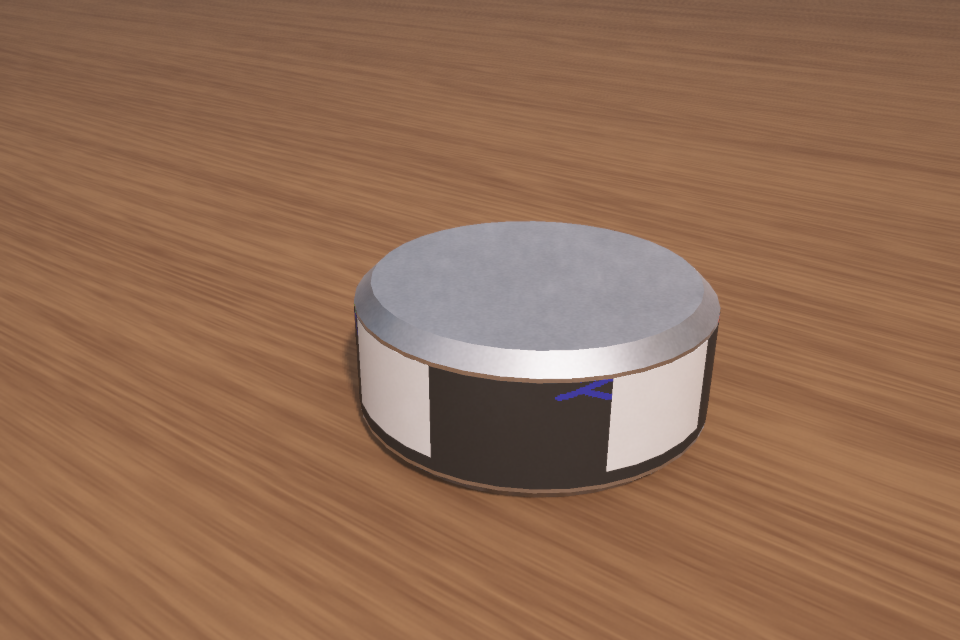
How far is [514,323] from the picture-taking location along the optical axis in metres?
0.187

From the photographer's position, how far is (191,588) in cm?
16.6

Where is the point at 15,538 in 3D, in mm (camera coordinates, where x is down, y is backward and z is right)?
(43, -178, -92)

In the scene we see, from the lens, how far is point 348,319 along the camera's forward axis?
270mm

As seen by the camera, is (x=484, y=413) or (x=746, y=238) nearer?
(x=484, y=413)

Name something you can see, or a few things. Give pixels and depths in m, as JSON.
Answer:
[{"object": "can", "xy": [535, 356], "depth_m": 0.176}]

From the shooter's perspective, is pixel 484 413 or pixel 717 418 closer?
pixel 484 413

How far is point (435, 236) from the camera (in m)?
0.234

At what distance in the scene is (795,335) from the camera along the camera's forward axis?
262 millimetres

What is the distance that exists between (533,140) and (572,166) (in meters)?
0.051

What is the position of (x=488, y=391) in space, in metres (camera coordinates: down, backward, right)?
(0.014, -0.177, 0.002)

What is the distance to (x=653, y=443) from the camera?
0.620 feet

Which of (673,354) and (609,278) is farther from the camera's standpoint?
(609,278)

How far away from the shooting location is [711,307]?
0.200 m

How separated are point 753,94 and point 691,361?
1.432 feet

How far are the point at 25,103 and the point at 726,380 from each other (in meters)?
0.478

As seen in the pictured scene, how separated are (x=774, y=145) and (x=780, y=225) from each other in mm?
127

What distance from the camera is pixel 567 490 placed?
0.610ft
